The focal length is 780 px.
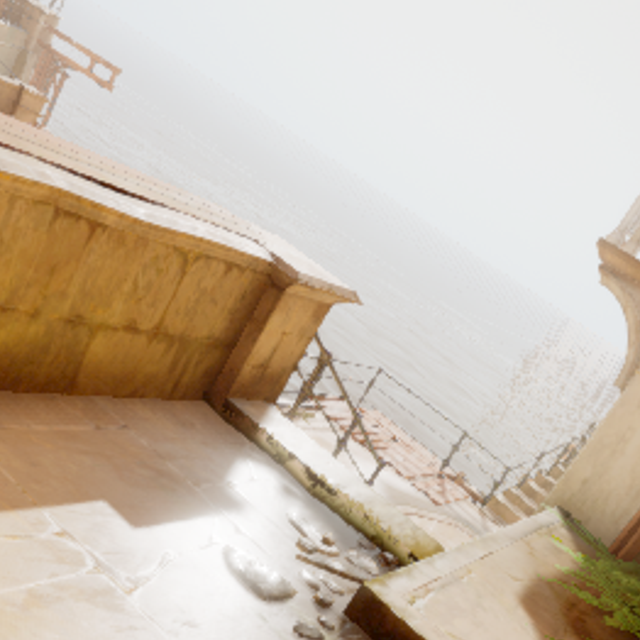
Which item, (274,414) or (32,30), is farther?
(32,30)

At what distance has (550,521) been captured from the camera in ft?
22.7

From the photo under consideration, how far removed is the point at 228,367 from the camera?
558 cm

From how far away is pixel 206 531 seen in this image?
12.9 feet

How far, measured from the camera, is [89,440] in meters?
4.20

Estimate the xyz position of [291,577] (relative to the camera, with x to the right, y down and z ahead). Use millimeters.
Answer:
(-148, 1355, 3914)

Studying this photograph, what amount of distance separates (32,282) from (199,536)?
146 centimetres

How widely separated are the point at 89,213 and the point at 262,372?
6.62 feet

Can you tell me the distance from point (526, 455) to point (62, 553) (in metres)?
60.3

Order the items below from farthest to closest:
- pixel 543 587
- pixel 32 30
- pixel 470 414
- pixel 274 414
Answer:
pixel 470 414, pixel 32 30, pixel 274 414, pixel 543 587

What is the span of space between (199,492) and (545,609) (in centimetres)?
242

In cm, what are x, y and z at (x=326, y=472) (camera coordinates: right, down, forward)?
(5, 107, 525)

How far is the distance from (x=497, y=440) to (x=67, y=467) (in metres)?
57.7

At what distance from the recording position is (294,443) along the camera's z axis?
5.45 m

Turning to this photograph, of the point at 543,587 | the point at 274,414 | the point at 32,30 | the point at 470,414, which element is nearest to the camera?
the point at 543,587

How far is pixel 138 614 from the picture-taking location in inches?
119

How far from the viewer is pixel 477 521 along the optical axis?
13.5 meters

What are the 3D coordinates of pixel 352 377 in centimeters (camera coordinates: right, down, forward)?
(227, 416, 5189)

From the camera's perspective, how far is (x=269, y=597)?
142 inches

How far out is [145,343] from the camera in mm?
4858

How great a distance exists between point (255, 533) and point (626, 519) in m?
4.51

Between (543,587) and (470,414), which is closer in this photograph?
(543,587)

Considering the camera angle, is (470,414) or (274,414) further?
(470,414)
